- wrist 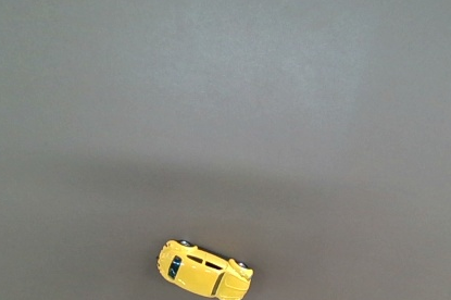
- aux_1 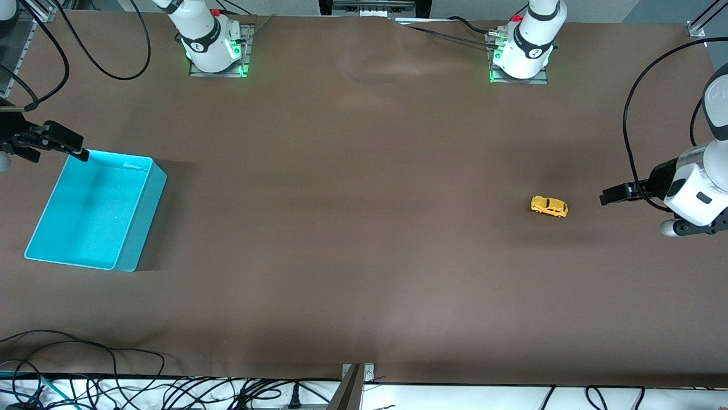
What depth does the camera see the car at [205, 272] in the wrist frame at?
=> Depth: 448 mm.
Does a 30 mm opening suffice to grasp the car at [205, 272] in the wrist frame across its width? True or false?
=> False.
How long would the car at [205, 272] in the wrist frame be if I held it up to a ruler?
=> 106 mm or so.
